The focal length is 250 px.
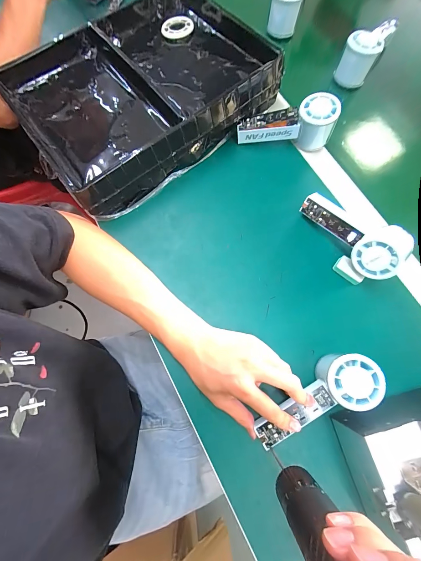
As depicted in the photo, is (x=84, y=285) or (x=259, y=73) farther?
(x=259, y=73)

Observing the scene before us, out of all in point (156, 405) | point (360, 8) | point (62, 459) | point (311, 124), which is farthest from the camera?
point (360, 8)

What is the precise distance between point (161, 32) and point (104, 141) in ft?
0.909

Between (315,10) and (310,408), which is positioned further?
(315,10)

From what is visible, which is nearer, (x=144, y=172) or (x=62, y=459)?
(x=62, y=459)

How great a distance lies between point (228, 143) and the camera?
43.9cm

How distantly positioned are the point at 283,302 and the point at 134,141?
0.327 metres

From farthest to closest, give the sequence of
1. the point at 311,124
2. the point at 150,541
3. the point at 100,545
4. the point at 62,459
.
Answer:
the point at 150,541 > the point at 311,124 > the point at 100,545 > the point at 62,459

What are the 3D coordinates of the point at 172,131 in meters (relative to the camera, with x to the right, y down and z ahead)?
(-0.055, -0.215, 0.365)

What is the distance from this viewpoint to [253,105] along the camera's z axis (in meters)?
0.420

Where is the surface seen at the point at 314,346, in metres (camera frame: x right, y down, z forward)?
(0.141, 0.090, 0.345)

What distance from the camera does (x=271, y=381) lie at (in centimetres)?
26.3

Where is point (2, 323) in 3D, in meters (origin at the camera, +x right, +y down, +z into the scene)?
(-0.195, 0.041, 0.238)

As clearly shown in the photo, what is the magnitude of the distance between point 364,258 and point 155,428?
451mm

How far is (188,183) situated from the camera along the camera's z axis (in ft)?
1.396

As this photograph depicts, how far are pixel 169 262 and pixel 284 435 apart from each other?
0.872ft

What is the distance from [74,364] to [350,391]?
1.088 ft

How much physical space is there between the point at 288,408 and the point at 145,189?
0.365 meters

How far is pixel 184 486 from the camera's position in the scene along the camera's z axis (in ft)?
1.507

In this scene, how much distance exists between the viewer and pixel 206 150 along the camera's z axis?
42.2 cm

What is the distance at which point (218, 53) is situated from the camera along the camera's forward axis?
0.421 metres

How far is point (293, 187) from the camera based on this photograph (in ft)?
1.337

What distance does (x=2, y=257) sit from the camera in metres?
0.240
